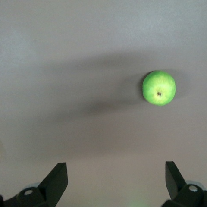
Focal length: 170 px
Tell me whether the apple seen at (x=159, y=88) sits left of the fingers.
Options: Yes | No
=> No
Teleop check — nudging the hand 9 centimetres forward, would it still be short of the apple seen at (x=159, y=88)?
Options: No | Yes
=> Yes
